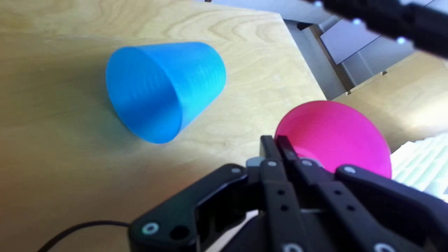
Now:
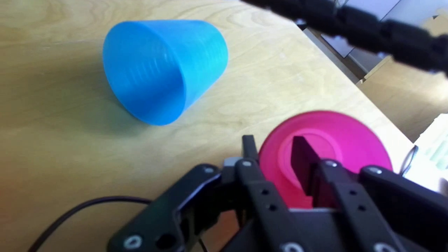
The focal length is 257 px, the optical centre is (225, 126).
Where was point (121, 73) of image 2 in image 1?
[121, 85]
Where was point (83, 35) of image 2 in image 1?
[87, 30]
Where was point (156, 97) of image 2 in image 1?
[151, 113]
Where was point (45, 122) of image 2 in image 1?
[40, 124]
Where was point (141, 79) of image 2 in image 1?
[139, 94]
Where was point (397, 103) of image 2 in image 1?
[373, 121]
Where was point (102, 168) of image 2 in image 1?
[89, 177]
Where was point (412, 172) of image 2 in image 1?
hidden
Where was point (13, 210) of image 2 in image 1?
[1, 212]
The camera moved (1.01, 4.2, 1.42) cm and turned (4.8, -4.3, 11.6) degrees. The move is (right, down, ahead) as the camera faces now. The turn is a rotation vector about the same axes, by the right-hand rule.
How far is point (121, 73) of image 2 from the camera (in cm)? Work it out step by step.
In image 1: (121, 85)
Lens distortion: small
Corrected for the turn = (121, 85) rotated by (-4.8, 4.3, -11.6) degrees = (140, 127)
Shift in y = 127 - 73 = 54 px
Pixels from centre = 127 - 126 = 1 px
Depth = (focal length * move down - pixels from centre * move ahead) / shift = (257 * 4.2 - 1 * 1.42) / 54 = (1079.4 - 1.42) / 54 = 1077.98 / 54 = 20.0 cm
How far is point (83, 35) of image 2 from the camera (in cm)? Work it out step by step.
In image 1: (87, 30)
Lens distortion: small
Corrected for the turn = (87, 30) rotated by (-4.8, 4.3, -11.6) degrees = (100, 83)
Shift in y = 83 - 35 = 48 px
Pixels from centre = 83 - 126 = -43 px
Depth = (focal length * move down - pixels from centre * move ahead) / shift = (257 * 4.2 - (-43) * 1.42) / 48 = (1079.4 - (-61.06)) / 48 = 1140.46 / 48 = 23.8 cm
